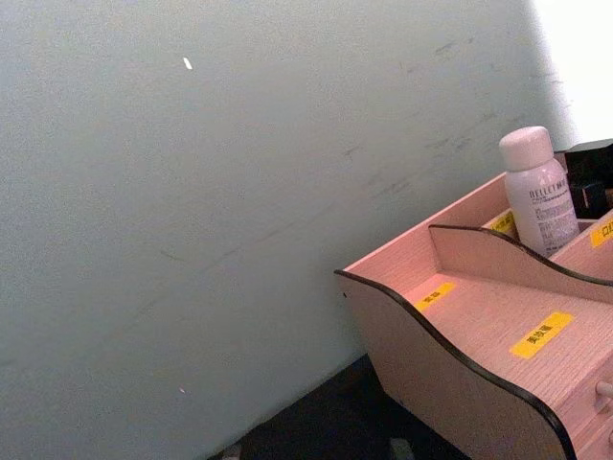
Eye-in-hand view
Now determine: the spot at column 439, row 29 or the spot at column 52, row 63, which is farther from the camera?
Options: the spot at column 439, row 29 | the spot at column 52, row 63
the spot at column 439, row 29
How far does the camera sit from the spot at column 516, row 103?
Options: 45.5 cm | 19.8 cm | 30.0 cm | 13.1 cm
45.5 cm
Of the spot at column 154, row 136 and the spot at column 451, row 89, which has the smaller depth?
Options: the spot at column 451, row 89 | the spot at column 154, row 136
the spot at column 154, row 136
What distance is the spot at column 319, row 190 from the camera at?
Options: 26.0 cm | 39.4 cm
39.4 cm
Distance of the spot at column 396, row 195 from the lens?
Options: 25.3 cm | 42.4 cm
42.4 cm
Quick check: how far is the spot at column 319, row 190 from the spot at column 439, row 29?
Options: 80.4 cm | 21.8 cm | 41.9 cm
21.8 cm
